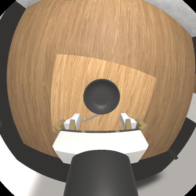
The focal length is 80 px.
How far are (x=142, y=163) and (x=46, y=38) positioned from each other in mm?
2951

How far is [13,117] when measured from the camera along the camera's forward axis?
0.26 m

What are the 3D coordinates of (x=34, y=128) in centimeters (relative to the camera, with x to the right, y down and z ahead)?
(-29.2, 13.7, 26.8)

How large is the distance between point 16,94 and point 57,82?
0.802ft

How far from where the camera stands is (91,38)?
0.620ft

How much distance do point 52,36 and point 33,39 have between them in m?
0.10

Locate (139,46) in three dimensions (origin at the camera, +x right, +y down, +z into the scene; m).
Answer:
(0.129, -0.165, 0.193)

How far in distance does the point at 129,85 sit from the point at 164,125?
28.0 centimetres

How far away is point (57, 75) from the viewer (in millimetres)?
214

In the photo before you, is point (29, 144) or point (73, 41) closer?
point (73, 41)

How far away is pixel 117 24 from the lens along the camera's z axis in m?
0.17

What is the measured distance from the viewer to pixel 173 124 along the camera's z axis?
0.28 metres

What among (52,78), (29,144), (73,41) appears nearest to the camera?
(73,41)

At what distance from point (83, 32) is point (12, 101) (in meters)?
0.44

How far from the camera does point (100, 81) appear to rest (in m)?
0.20

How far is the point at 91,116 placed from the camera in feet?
0.82

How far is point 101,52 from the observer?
0.660 feet

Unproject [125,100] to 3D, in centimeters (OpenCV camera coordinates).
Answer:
(8.4, 0.6, 23.6)

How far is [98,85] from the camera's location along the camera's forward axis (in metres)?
0.22

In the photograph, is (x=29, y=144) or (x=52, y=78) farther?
(x=29, y=144)

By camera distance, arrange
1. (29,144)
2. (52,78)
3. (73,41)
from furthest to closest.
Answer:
1. (29,144)
2. (52,78)
3. (73,41)

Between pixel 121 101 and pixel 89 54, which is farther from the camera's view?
pixel 121 101

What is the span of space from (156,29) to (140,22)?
7.7 centimetres
